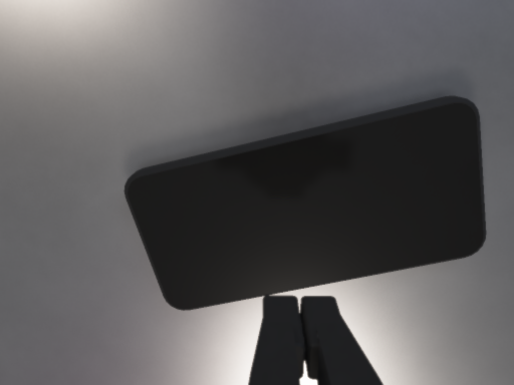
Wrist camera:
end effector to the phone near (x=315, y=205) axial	52mm.
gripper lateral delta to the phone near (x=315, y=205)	Right 11mm.
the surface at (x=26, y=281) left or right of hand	Left.
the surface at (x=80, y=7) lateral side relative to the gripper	Left.
